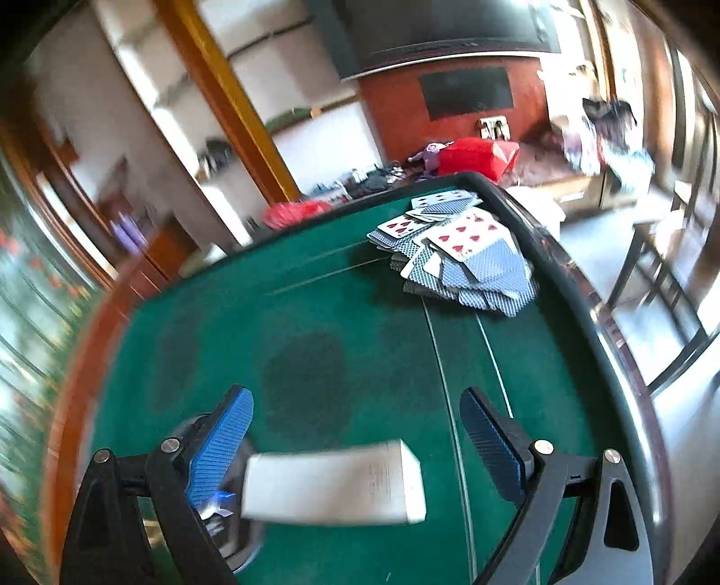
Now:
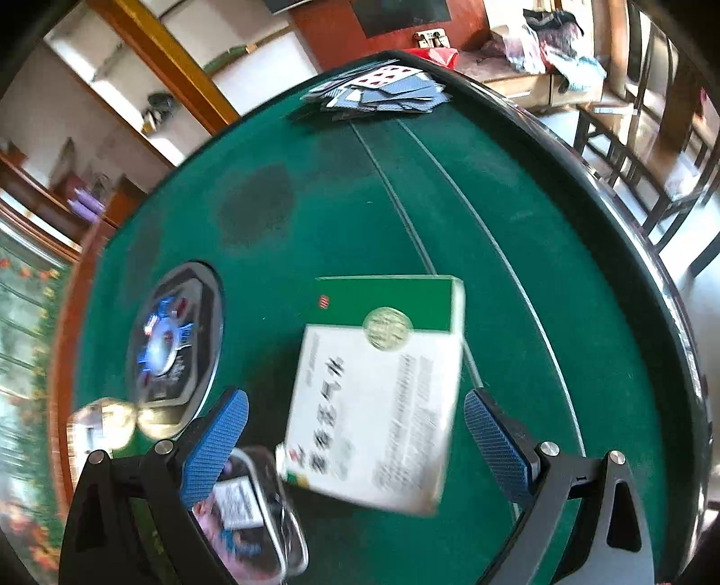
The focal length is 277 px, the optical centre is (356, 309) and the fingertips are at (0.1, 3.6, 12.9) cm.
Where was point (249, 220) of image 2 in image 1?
[298, 409]
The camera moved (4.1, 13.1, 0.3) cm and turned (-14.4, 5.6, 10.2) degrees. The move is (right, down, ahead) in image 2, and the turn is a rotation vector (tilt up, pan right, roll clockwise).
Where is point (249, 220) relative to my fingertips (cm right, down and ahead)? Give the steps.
Same point in image 1: (298, 409)
Lens distortion: too large to triangulate
Estimated depth ≈ 25.8 cm
Right of the camera ≈ -10.9 cm
Down from the camera ≈ -9.1 cm
Offset = (right, down, depth) - fingertips = (-10.9, -9.1, 25.8) - (0.1, 3.6, 12.9) = (-11.0, -12.7, 12.9) cm
If I closed now, would that point be between the fingertips? no
